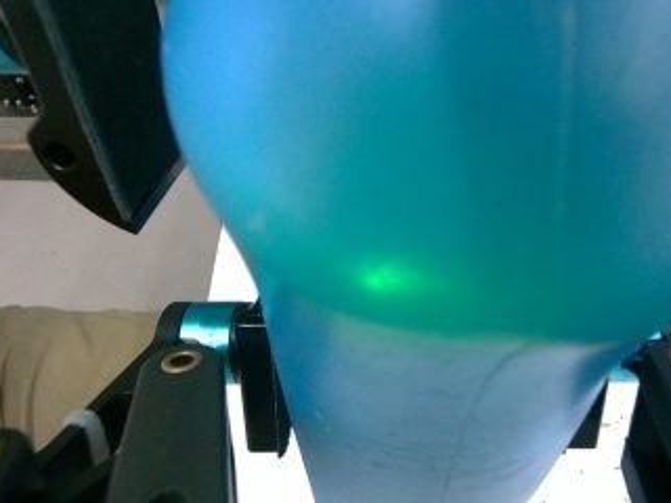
Is point (17, 89) out past 25 inches from the camera? Yes or no?
Yes.
What distance is there between point (95, 416) and point (458, 195) in inches? Just the number.
2.4
Figure out whether point (170, 294) or point (458, 195) is nearer the camera.
point (458, 195)
